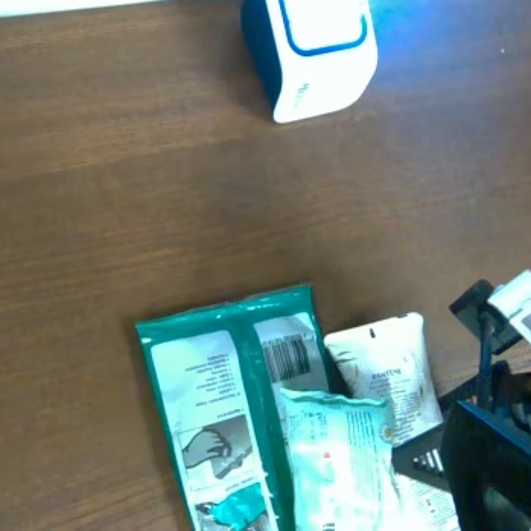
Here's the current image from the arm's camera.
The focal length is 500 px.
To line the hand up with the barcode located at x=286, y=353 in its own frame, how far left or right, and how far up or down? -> right by 6.4 centimeters; down by 15.8 centimeters
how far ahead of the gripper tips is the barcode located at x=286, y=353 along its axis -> approx. 23.5 centimeters
